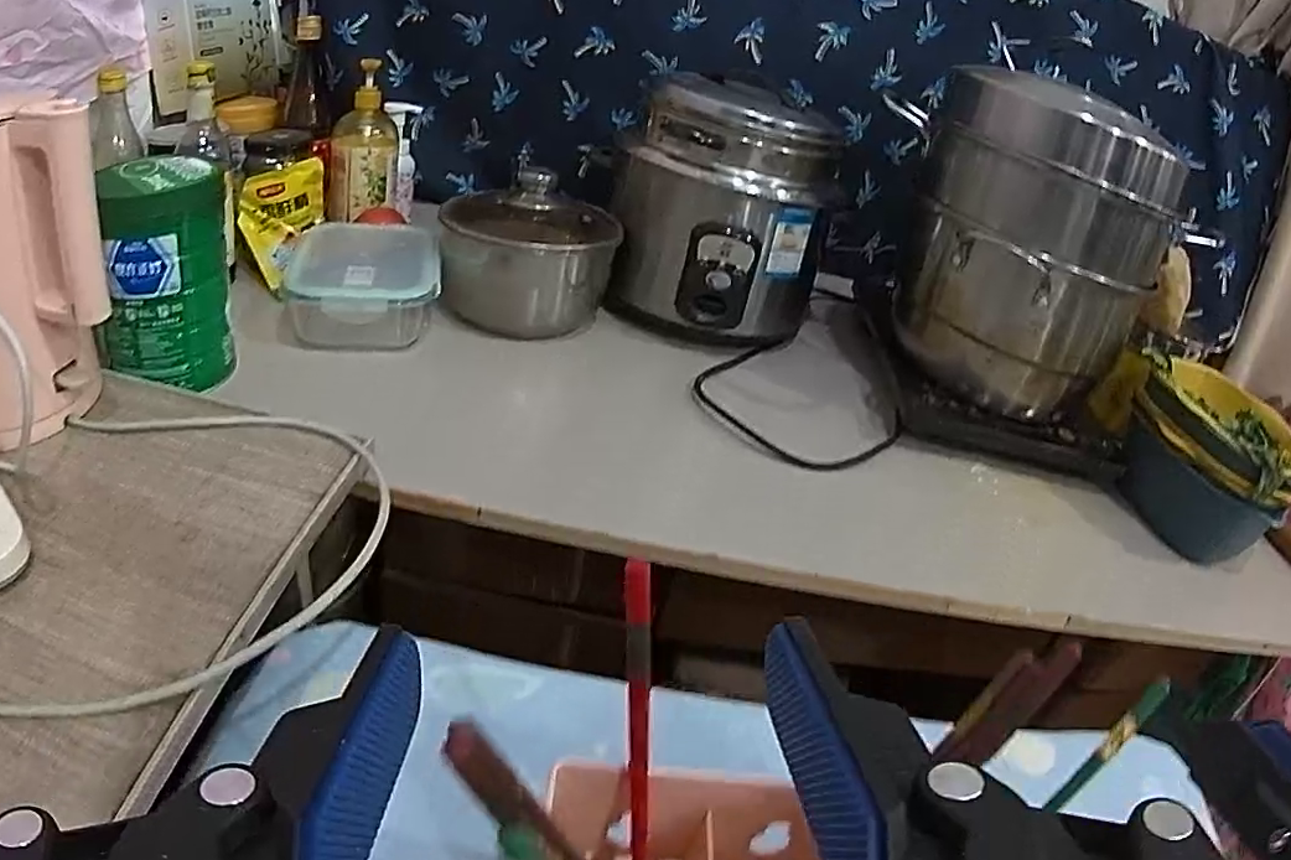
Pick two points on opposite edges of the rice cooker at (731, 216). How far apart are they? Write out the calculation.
Actual size ≈ 22.6 cm
Endpoints: (614, 185), (821, 240)
Apparent size = √((821 - 614)² + (240 - 185)²) = 214 px
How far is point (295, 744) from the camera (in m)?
0.087
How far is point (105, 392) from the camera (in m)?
0.533
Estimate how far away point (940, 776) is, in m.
0.075
